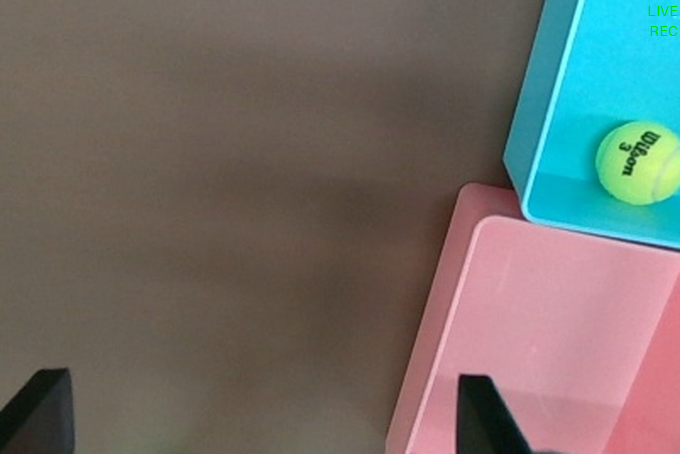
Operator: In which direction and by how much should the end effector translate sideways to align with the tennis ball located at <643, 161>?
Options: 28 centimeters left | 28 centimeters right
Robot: 28 centimeters right
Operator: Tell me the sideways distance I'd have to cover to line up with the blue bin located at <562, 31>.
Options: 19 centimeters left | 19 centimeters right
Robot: 19 centimeters right
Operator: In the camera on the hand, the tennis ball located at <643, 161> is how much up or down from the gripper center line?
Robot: 1 centimeter up
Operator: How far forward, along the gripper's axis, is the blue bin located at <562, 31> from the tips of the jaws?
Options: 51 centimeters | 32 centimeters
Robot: 32 centimeters
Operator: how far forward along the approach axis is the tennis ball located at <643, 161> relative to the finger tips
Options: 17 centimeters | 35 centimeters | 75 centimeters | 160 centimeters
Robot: 35 centimeters
